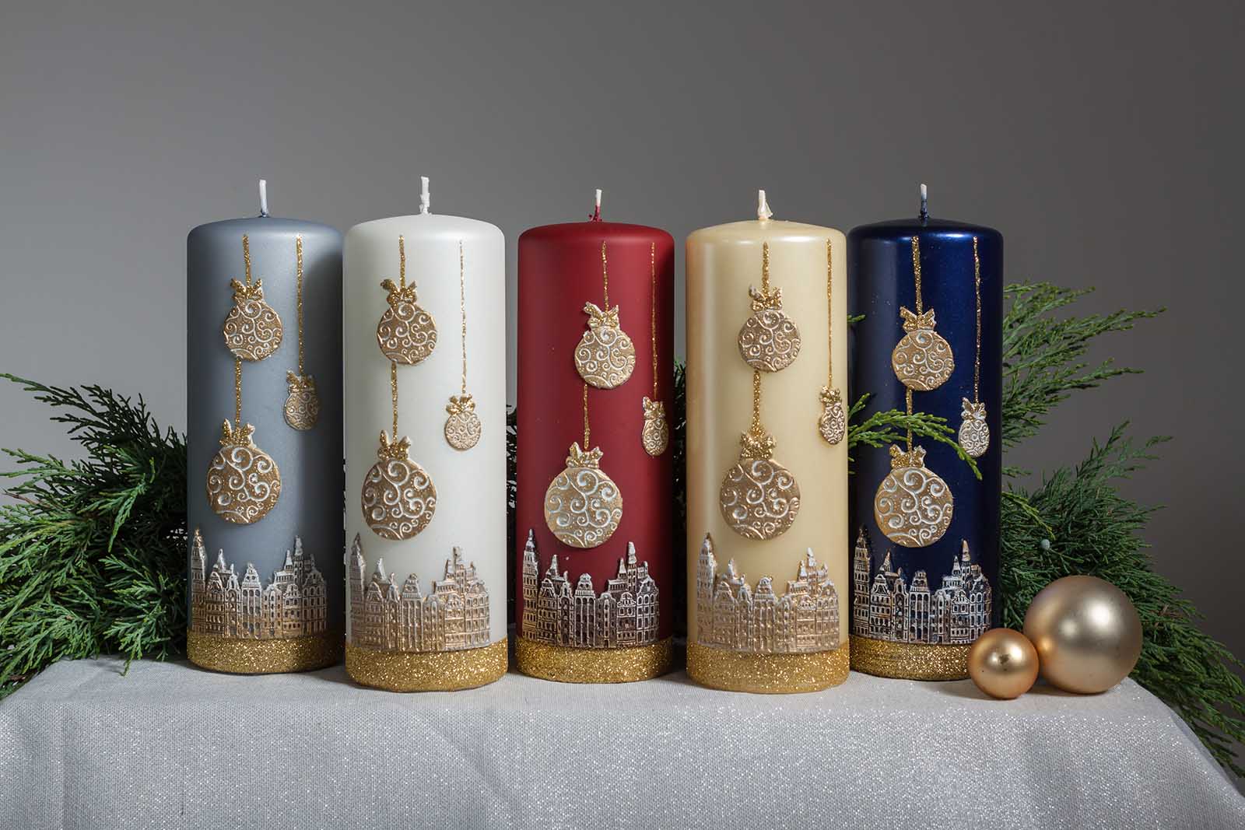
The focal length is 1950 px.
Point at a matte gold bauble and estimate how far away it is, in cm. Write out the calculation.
Pixel: (1083, 634)
Opposite edges: (1051, 583), (1116, 682)
Apparent size = √((1116 - 1051)² + (682 - 583)²) = 118 px
Real size ≈ 5.0 cm
Distance from the camera = focal length × real size / apparent size = 1950 × 5.0 / 118 = 82.6 cm
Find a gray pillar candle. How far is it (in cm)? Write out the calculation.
Pixel: (264, 444)
Opposite edges: (264, 205), (264, 672)
Apparent size = 672 - 205 = 467 px
Real size ≈ 20.7 cm
Distance from the camera = focal length × real size / apparent size = 1950 × 20.7 / 467 = 86.4 cm
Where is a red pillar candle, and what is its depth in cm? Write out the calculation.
Pixel: (593, 453)
Opposite edges: (593, 681), (597, 207)
Apparent size = √((597 - 593)² + (681 - 207)²) = 474 px
Real size ≈ 20.5 cm
Distance from the camera = focal length × real size / apparent size = 1950 × 20.5 / 474 = 84.3 cm
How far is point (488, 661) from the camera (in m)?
0.84
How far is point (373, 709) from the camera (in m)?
0.82
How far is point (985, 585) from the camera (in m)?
0.86
